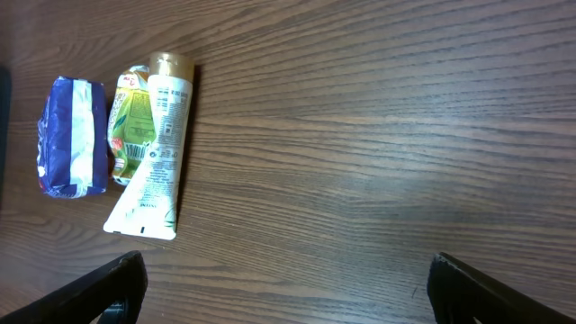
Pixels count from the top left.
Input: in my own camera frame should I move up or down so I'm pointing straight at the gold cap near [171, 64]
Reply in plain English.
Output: In the gripper's camera frame, the direction toward the gold cap near [171, 64] is up.
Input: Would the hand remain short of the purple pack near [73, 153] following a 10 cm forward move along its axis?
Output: yes
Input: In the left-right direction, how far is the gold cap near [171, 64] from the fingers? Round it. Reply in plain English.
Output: The horizontal offset in the image from the tool tip to the gold cap near [171, 64] is 12 cm to the left.
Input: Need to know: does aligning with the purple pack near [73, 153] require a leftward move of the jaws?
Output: yes
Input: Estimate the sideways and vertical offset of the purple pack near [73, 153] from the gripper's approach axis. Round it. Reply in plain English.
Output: Aligning the claw with the purple pack near [73, 153] in the gripper's frame takes 23 cm to the left and 5 cm down.
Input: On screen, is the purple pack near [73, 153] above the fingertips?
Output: Yes.
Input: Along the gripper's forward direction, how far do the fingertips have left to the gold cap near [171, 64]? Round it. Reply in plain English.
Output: Ignoring sideways offset, the gold cap near [171, 64] is ahead of the fingertips along the approach axis by 25 cm.
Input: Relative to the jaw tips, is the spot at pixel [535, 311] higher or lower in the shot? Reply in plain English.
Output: The spot at pixel [535, 311] is lower in the shot.
